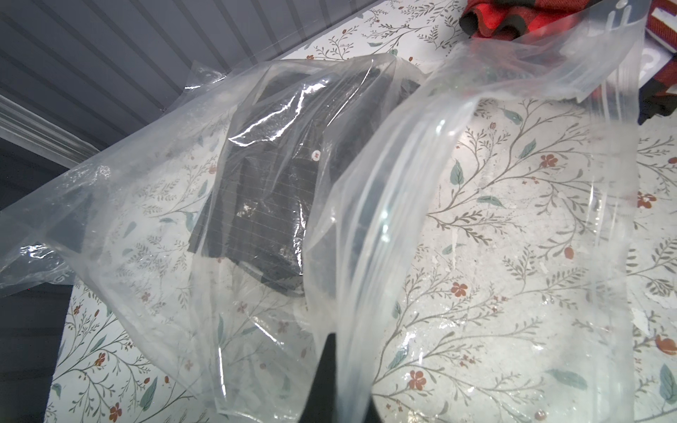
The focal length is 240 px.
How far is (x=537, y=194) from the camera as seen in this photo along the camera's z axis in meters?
0.246

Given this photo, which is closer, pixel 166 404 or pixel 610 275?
pixel 610 275

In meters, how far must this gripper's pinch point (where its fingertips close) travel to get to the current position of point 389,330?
0.164

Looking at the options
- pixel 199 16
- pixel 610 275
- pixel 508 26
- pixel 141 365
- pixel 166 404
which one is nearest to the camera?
pixel 610 275

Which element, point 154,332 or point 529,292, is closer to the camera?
point 529,292

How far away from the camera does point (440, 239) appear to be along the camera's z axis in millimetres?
256

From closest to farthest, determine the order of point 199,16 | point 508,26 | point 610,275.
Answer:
point 610,275 < point 508,26 < point 199,16

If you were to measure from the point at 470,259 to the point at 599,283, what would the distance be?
0.329 feet

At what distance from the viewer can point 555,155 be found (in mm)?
254

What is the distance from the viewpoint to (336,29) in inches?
17.67

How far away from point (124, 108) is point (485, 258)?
0.681 metres

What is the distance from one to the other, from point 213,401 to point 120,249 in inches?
11.76

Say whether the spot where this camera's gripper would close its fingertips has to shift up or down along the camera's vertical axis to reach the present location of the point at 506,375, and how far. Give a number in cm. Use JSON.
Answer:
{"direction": "down", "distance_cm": 8.1}

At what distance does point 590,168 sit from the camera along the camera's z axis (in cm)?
24.0

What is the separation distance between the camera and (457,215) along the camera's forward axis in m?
0.260

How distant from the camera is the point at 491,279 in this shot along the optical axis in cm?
23.0

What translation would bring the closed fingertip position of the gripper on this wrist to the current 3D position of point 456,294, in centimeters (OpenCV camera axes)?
(11.6, 2.7, 13.8)

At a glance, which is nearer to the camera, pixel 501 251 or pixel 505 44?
pixel 501 251

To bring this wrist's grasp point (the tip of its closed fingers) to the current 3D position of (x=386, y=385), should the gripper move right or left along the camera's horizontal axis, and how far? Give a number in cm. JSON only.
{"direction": "right", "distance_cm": 4.6}

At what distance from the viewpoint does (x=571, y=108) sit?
10.54 inches

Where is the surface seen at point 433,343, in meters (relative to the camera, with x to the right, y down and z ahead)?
(0.090, 0.118, 0.224)

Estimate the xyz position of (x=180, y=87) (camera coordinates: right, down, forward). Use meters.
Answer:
(-0.323, -0.236, 0.484)

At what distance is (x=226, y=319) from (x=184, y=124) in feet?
1.241

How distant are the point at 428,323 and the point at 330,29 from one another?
0.504 m

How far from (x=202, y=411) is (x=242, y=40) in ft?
1.794

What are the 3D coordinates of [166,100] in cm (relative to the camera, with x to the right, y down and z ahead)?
(-36.0, -21.6, 49.7)

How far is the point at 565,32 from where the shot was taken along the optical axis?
9.27 inches
